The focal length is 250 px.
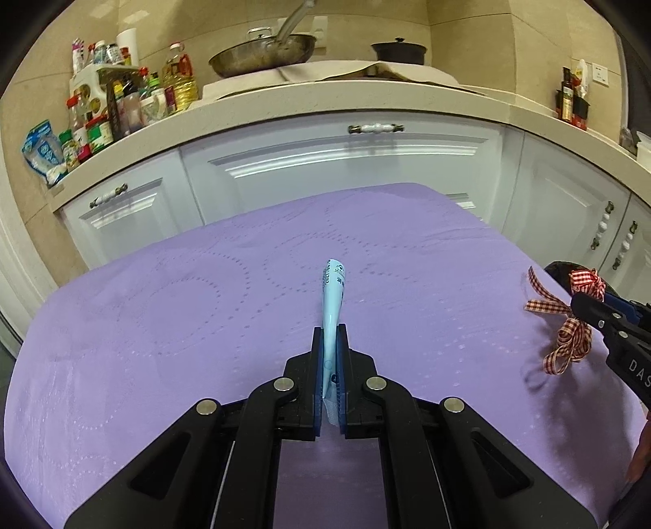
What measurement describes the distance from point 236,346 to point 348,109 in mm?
450

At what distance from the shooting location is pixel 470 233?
10.17 inches

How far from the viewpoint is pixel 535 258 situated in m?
0.518

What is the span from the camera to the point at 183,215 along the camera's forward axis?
464 mm

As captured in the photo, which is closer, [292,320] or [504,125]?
[292,320]

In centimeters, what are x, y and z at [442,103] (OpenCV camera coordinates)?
(24.4, -36.7, 40.6)

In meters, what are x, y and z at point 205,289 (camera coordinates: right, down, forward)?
(-0.122, 0.015, 0.223)

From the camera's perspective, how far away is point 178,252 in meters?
0.280

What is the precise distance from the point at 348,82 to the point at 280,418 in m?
0.494

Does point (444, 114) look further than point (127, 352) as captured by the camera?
Yes

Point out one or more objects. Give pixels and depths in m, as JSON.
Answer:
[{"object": "light blue wrapper", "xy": [333, 292], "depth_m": 0.127}]

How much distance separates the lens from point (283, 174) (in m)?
0.475

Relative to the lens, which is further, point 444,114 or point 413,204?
point 444,114

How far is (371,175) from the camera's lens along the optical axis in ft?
1.691

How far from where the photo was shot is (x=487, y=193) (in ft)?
2.014

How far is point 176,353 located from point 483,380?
0.761 ft

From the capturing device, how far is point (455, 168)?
540mm

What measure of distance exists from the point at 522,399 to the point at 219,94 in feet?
2.302
